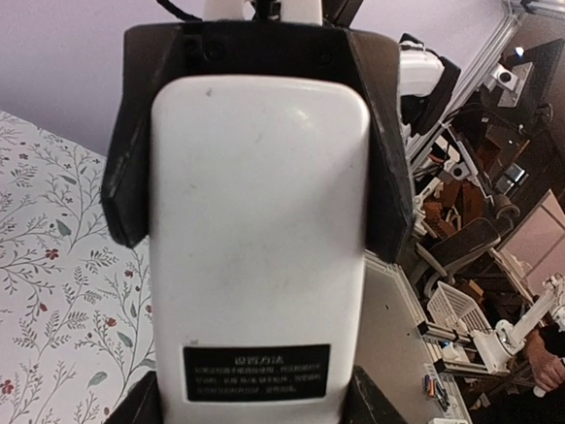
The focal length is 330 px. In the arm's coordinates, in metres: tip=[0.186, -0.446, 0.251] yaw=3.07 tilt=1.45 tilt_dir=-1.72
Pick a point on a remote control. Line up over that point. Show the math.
Remote control: at (259, 242)
Spot straight below the gripper: (252, 388)
Offset right in the image ≈ -0.023 m (measured parallel to the ground, though from here the point appears right of the landing spot)
Offset up in the image ≈ 0.012 m
Image right, in the arm's axes = (cos(yaw), sin(yaw)) = (cos(3.07), sin(3.07)) = (-0.997, 0.072)
Image up, in the arm's axes = (-sin(yaw), cos(yaw)) = (-0.072, -0.997)
Move = offset right * image right + offset up * image up = -0.023 * (-0.997, 0.072) + 0.012 * (-0.072, -0.997) = (0.022, -0.014) m
Target = tip + move = (0.186, -0.446) + (0.022, -0.014) = (0.208, -0.460) m
Distance to move = sqrt(0.022^2 + (-0.014)^2) = 0.026 m
Already lined up (within 0.02 m)? 0.026 >= 0.02, so no
